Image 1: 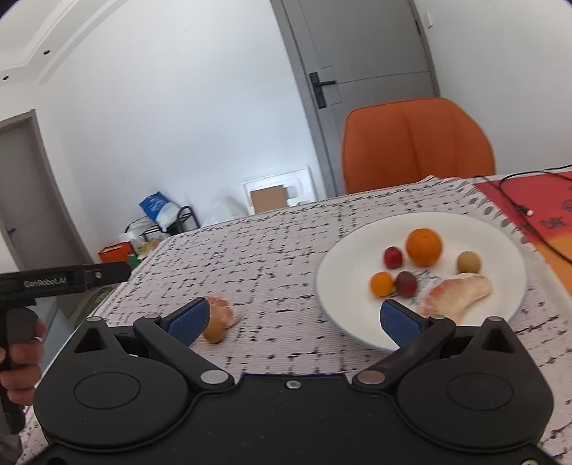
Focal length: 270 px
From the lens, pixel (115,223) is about two thousand ninety-one millimetres away.
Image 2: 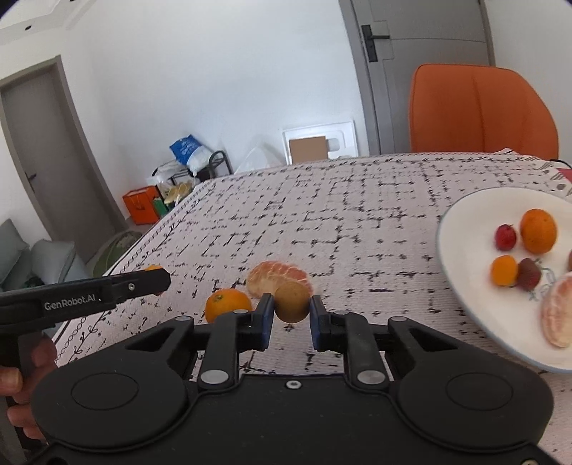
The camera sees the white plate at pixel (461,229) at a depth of one hundred ninety-one millimetres.
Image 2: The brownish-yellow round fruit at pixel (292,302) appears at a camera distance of one hundred twenty-two millimetres.
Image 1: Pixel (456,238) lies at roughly two hundred fifty-six millimetres from the camera.
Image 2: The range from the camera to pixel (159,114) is one thousand seven hundred forty-two millimetres.
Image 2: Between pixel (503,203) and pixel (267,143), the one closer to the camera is pixel (503,203).
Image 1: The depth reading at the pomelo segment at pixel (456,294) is one hundred ninety millimetres.
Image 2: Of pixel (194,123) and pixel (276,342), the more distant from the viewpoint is pixel (194,123).
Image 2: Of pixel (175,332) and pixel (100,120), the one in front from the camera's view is pixel (175,332).
